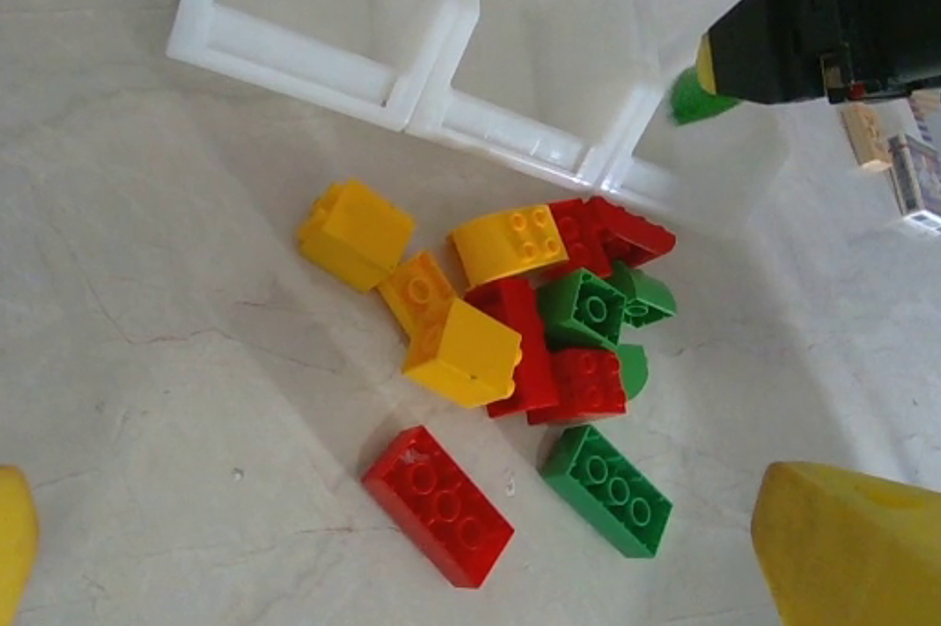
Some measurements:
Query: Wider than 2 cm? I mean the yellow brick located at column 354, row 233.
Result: Yes.
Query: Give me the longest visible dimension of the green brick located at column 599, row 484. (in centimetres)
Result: 7.0 cm.
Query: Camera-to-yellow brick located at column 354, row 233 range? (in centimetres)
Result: 32.3 cm.
